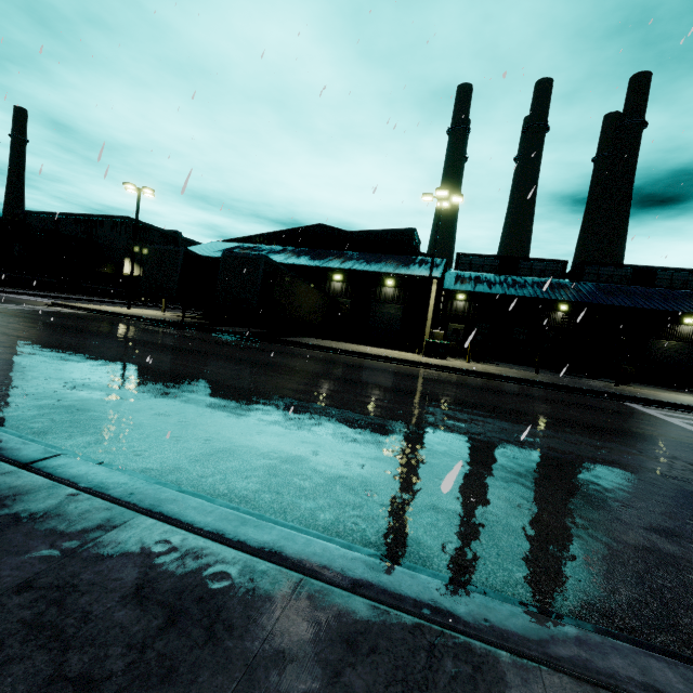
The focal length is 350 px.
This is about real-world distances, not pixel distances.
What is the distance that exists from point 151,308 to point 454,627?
51155 mm

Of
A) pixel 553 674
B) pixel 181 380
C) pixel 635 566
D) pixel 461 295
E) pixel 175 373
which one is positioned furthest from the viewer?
pixel 461 295

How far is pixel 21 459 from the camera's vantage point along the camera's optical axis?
2.87m

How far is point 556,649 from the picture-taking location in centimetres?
175

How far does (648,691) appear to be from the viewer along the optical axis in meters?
1.60

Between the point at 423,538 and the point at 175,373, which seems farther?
the point at 175,373

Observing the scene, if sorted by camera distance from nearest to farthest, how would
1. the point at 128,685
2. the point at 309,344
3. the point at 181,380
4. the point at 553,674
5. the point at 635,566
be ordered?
the point at 128,685
the point at 553,674
the point at 635,566
the point at 181,380
the point at 309,344

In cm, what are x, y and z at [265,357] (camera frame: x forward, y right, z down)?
(1309, -305, 43)

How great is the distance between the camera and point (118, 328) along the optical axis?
16172 millimetres

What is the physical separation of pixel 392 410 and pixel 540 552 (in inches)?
178

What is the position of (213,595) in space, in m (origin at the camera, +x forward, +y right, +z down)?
(1.83, -0.70, 1.31)

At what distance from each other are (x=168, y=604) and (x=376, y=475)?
8.99ft

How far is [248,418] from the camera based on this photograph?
566 centimetres

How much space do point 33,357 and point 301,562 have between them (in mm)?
9002

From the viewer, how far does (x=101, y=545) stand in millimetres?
2072

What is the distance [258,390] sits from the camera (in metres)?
7.71

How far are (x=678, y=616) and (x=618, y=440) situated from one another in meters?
6.30

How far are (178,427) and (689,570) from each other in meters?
5.77

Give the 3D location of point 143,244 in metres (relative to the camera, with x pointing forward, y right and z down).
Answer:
(71.19, -41.71, -21.02)

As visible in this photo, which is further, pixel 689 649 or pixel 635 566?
pixel 635 566

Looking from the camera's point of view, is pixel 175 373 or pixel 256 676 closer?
pixel 256 676

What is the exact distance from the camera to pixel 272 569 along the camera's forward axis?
2068 millimetres

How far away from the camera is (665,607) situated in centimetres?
258
